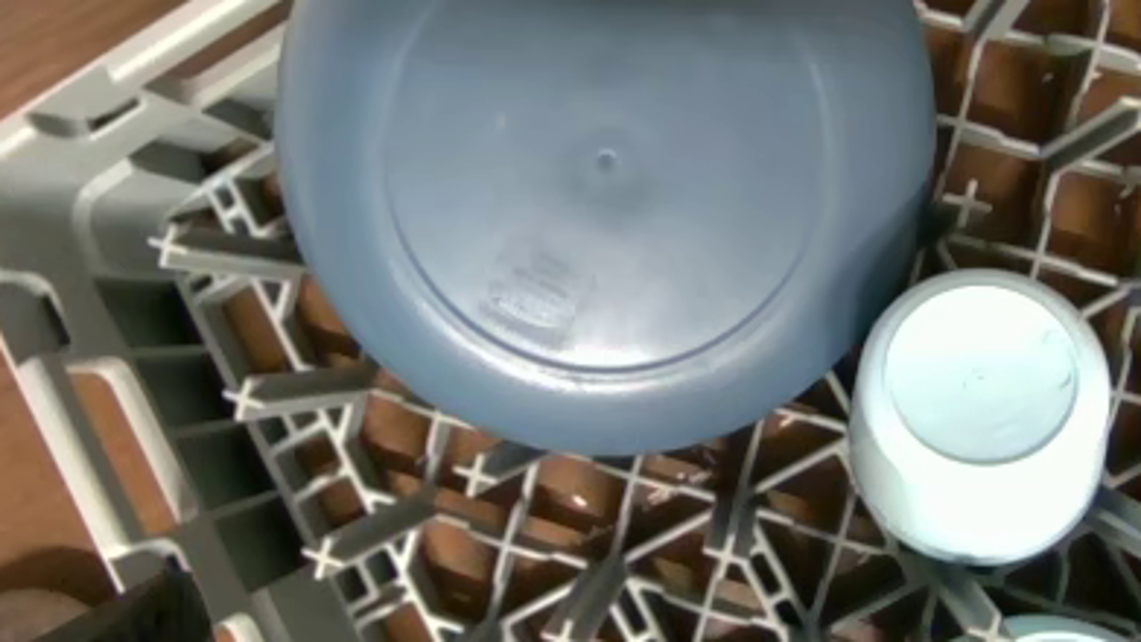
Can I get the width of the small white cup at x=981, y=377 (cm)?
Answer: 6.1 cm
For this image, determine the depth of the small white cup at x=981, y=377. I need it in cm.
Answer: 22.4 cm
